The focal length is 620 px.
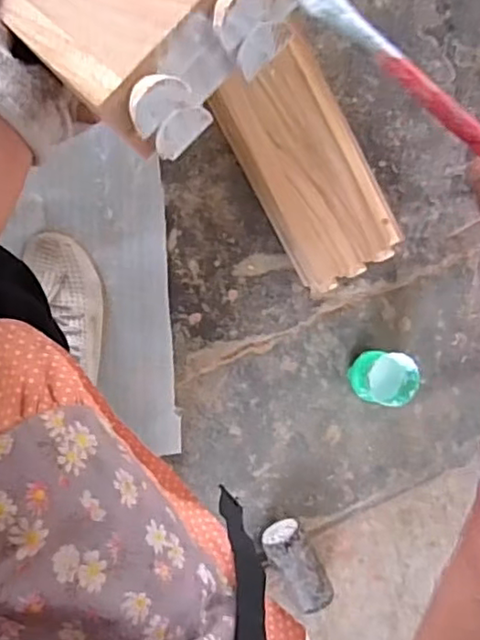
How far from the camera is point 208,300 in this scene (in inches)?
29.74

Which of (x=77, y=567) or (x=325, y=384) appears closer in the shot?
(x=77, y=567)

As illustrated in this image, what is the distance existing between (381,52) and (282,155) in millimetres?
530

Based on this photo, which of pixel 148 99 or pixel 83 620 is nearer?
pixel 148 99

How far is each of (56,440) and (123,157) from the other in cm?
47.5

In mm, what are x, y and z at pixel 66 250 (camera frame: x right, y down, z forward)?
(-197, -79, 683)

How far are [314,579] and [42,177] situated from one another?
0.565 metres

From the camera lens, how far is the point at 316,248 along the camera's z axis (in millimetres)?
744

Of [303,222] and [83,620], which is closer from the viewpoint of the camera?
[83,620]

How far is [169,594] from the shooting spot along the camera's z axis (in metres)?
0.354

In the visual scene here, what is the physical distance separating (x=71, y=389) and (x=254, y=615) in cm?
19.6

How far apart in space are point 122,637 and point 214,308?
0.472 meters

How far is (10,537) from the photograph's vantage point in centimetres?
29.5

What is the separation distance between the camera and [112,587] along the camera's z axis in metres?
0.324

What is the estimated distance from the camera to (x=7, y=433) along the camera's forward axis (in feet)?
0.990

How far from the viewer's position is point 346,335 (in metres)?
0.799

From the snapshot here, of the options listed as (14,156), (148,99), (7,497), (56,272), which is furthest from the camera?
(56,272)

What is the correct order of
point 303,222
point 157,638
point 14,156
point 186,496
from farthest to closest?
point 303,222, point 186,496, point 157,638, point 14,156

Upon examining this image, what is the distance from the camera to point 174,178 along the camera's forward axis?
75.1 centimetres

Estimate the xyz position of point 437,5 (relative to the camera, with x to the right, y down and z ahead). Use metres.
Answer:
(0.247, -0.399, 0.835)

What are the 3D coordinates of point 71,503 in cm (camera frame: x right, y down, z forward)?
(-9.0, 9.7, 31.7)

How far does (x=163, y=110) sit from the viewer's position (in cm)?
21.3

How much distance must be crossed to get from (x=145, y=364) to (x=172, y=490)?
11.09 inches
